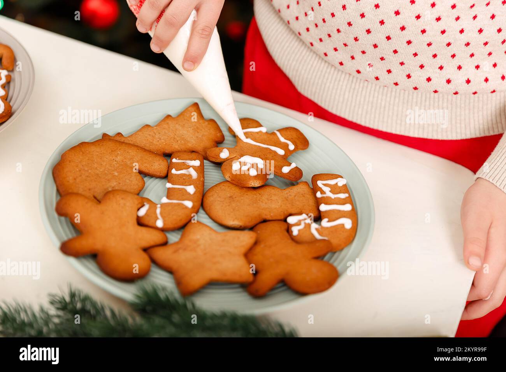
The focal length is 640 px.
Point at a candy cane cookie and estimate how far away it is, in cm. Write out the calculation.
Position in the image: (176, 193)
Edge pixels: (156, 227), (200, 154)
Size in the image = √((200 − 156)² + (227 − 154)²) = 85 px
True size ≈ 6.6 cm
Depth = focal length × true size / size in the image = 640 × 6.6 / 85 = 49.7 cm
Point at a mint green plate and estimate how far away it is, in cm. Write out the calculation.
Position in the image: (158, 189)
Edge pixels: (39, 194), (373, 207)
Size in the image = √((373 − 39)² + (207 − 194)²) = 334 px
True size ≈ 26.7 cm
Depth = focal length × true size / size in the image = 640 × 26.7 / 334 = 51.2 cm
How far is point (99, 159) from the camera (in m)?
0.504
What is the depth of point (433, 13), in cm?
52.9
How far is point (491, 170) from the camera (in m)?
0.532
